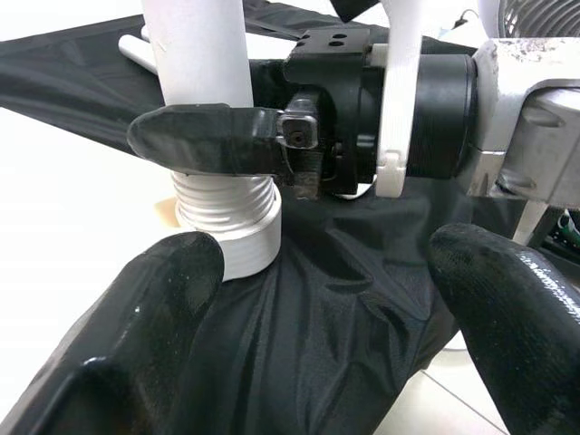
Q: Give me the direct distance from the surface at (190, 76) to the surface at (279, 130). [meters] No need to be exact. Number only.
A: 0.04
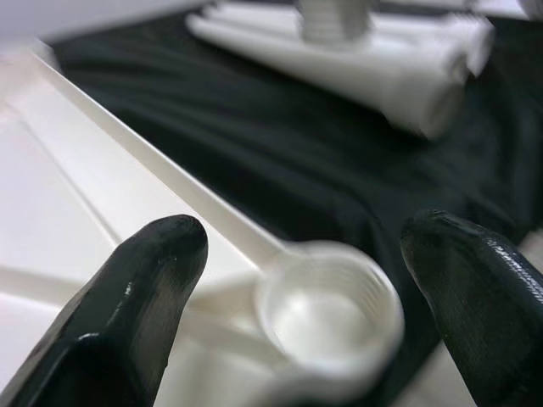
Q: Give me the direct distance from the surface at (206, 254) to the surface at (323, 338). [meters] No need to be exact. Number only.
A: 0.07
